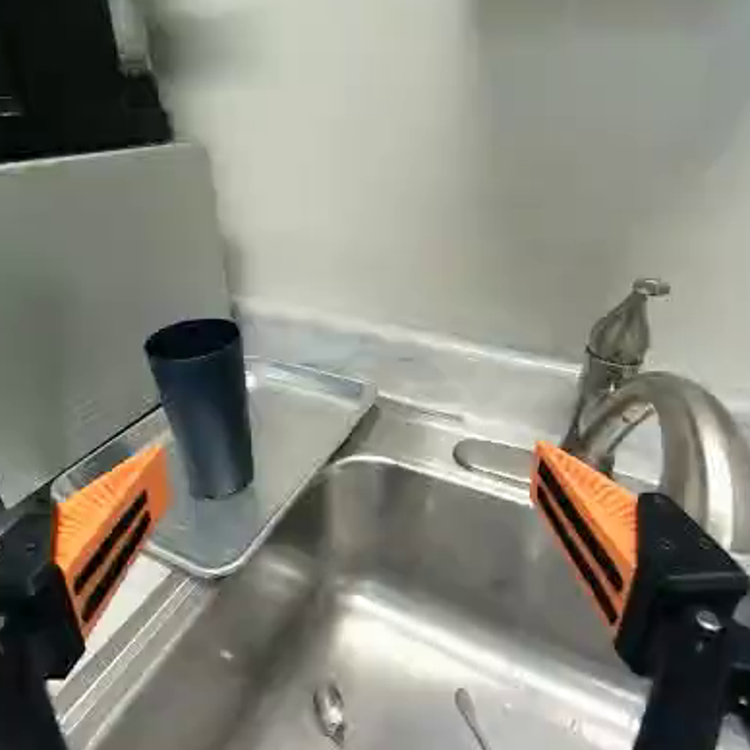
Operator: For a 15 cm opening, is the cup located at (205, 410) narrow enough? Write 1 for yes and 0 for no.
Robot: 1
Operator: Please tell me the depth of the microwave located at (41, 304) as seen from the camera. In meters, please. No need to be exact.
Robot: 0.41 m
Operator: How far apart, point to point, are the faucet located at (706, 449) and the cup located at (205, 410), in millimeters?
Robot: 364 mm
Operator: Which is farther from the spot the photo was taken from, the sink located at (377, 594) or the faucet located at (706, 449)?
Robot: the sink
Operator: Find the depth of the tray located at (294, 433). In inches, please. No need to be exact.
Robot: 22 in
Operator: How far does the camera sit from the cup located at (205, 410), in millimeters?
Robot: 417 mm
